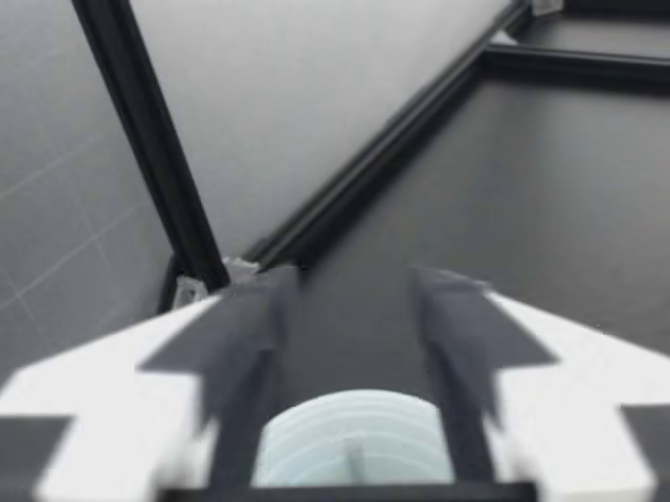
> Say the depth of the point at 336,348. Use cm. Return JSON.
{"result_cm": 40.3}
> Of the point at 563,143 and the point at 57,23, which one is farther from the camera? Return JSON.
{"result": "point at 563,143"}
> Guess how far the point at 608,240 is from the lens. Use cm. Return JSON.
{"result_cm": 43.8}
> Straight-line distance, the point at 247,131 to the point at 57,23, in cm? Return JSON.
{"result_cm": 14.7}
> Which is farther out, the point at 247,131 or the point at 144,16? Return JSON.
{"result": "point at 247,131"}
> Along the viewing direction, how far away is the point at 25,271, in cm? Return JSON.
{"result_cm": 34.5}
